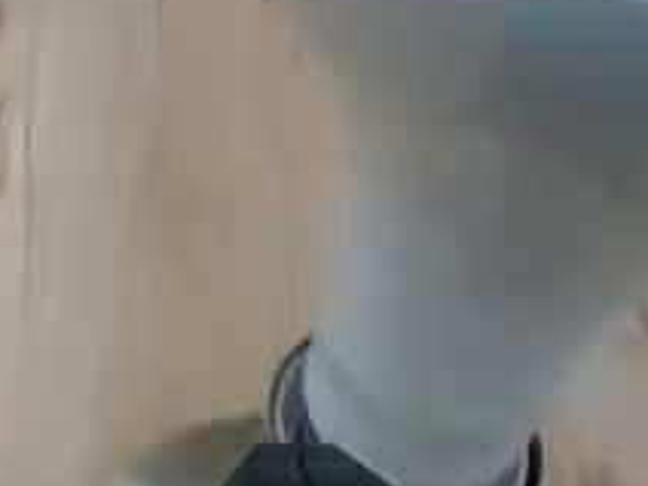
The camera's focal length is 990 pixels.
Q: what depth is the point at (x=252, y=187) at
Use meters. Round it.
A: around 0.30 meters
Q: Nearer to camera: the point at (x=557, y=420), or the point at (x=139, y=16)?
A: the point at (x=557, y=420)
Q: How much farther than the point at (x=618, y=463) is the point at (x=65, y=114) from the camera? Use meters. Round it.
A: around 0.05 meters
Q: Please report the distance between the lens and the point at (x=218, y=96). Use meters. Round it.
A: around 0.33 meters
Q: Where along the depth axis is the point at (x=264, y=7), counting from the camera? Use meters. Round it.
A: around 0.38 meters
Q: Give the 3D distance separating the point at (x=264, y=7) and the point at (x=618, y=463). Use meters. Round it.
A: around 0.21 meters
